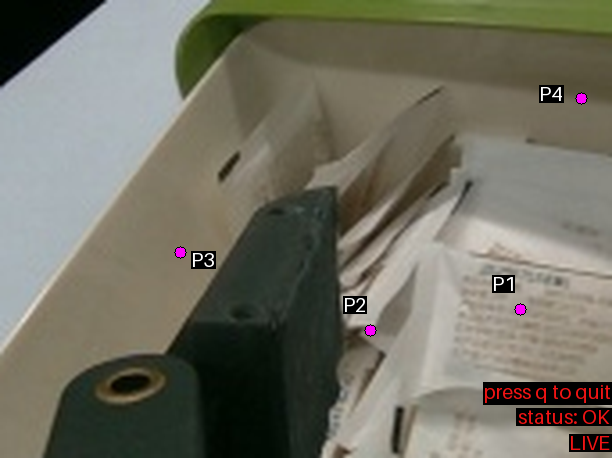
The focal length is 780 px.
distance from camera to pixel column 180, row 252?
~20.2 cm

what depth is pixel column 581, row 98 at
~19.3 cm

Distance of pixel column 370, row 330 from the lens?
~18.6 cm

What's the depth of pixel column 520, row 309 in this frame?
~16.9 cm

